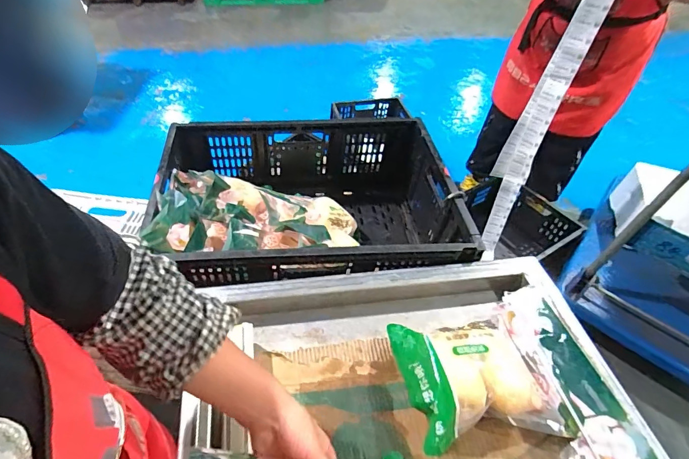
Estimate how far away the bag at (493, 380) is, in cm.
54.5
